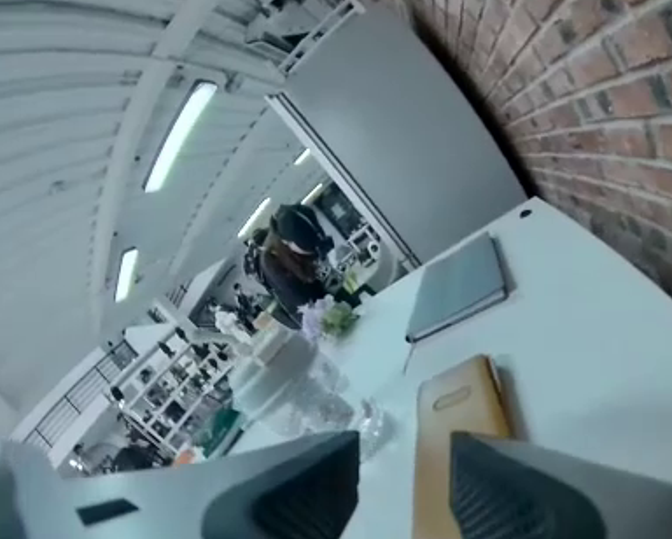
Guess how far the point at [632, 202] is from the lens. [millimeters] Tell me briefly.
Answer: Somewhere near 272 mm.
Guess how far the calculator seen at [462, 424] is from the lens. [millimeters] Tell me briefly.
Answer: Somewhere near 155 mm.
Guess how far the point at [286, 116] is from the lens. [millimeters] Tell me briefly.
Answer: Somewhere near 999 mm.
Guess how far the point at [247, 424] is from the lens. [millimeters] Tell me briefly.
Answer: Somewhere near 617 mm.
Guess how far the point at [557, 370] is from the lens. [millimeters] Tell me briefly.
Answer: Somewhere near 147 mm.
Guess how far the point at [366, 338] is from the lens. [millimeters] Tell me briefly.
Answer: Somewhere near 494 mm.
